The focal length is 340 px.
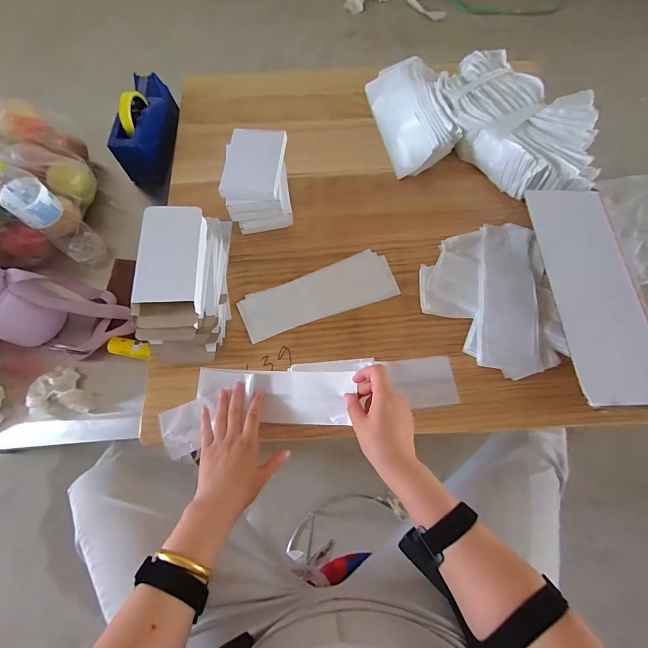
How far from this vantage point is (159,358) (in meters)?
0.527

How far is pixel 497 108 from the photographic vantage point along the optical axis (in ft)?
1.977

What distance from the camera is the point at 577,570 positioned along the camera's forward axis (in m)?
1.051

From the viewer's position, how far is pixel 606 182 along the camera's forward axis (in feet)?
4.864

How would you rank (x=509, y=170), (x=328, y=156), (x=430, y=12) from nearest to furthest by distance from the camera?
1. (x=509, y=170)
2. (x=328, y=156)
3. (x=430, y=12)

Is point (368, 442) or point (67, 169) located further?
point (67, 169)

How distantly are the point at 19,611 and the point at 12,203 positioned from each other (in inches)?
40.56

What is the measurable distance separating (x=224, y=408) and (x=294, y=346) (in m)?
0.141

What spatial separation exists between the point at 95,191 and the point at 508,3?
218.2cm

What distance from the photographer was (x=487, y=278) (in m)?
0.573

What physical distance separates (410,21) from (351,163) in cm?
150.2

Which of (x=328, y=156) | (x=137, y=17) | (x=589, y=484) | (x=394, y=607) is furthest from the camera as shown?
(x=137, y=17)

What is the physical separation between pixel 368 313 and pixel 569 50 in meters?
2.592

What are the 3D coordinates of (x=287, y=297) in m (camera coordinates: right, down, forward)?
(-0.060, -0.044, 0.566)

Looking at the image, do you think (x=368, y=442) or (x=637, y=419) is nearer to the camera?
(x=368, y=442)

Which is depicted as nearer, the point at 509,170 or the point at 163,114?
the point at 509,170

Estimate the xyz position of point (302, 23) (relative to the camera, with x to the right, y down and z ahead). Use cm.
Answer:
(-10.3, -144.0, 164.4)

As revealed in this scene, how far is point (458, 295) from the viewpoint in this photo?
1.852ft

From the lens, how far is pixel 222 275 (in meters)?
0.550

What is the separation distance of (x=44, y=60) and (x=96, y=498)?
7.382ft

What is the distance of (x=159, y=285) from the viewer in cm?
47.0

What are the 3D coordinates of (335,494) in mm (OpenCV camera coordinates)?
(30, 442, 887)

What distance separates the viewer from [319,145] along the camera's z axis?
663mm
